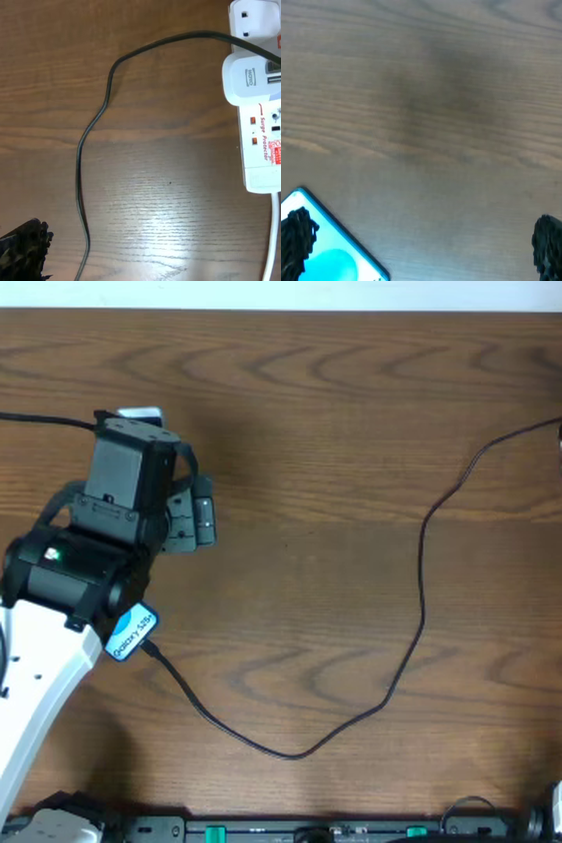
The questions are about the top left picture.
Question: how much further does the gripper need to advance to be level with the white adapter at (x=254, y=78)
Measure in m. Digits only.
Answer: 0.16

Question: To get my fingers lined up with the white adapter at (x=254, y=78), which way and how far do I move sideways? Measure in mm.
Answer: 82 right

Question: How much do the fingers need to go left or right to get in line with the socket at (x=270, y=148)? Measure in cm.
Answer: 11 right

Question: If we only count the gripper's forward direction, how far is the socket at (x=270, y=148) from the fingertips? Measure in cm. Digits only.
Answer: 17

